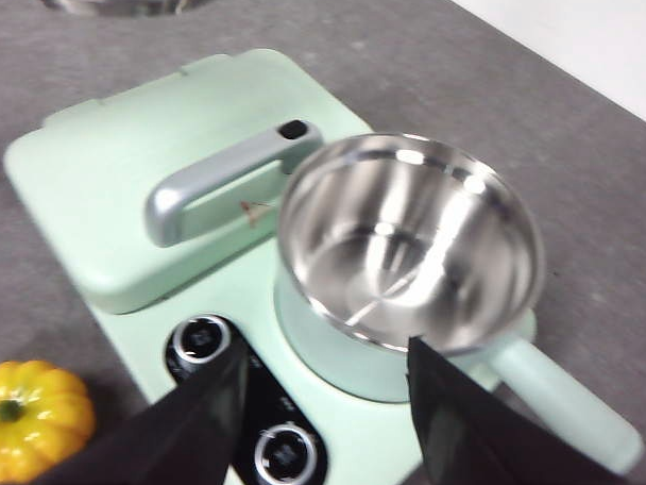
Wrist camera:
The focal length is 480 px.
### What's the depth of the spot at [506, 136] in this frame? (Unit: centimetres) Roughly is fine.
55 centimetres

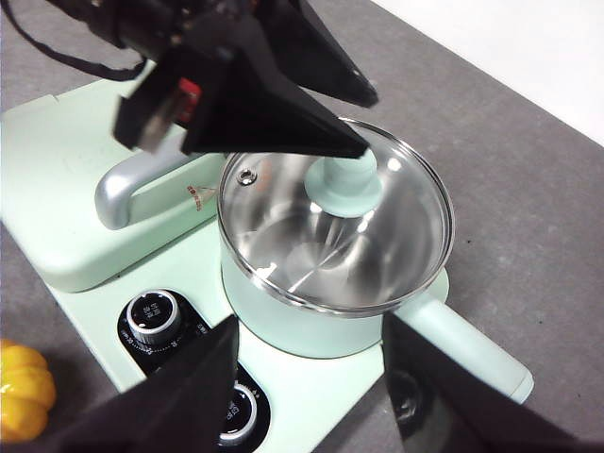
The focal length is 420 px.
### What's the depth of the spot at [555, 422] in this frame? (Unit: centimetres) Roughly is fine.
36 centimetres

